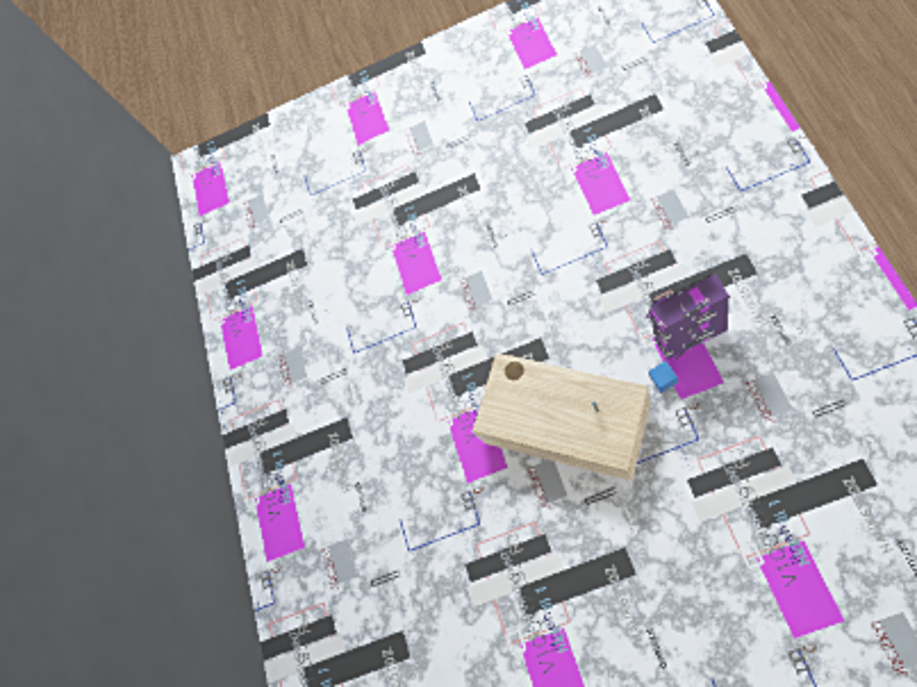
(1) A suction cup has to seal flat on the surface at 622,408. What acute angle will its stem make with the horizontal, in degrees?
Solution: approx. 90 deg
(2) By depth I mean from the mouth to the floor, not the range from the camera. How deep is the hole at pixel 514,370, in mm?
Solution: approx. 25 mm
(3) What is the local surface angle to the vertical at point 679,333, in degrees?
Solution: approx. 1 deg
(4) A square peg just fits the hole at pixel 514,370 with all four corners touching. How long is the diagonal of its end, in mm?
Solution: approx. 29 mm
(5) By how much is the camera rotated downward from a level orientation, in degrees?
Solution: approx. 64 deg
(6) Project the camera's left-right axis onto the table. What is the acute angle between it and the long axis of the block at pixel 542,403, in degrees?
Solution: approx. 18 deg
